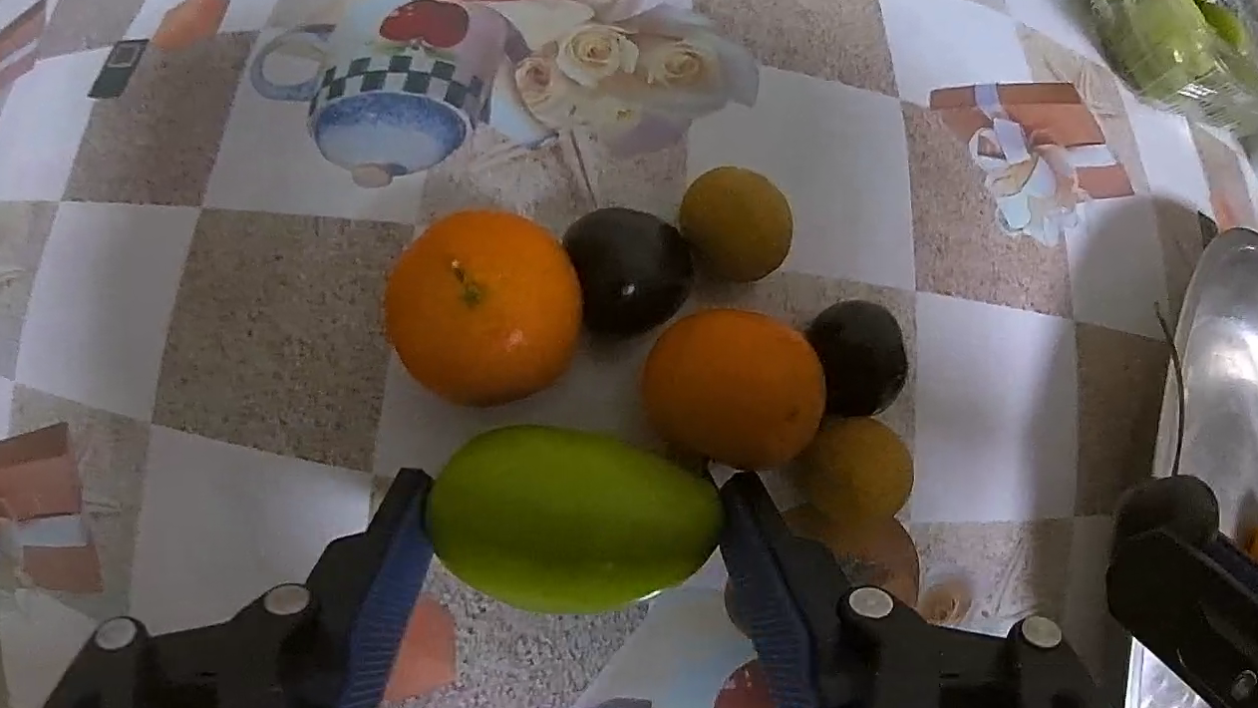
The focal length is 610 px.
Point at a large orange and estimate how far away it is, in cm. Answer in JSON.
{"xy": [485, 295], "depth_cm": 11.0}
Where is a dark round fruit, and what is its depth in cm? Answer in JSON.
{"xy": [635, 263], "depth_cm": 12.5}
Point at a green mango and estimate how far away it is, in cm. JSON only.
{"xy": [551, 521], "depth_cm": 10.0}
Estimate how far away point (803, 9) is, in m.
0.166
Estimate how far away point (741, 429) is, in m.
0.109
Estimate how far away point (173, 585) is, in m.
0.122
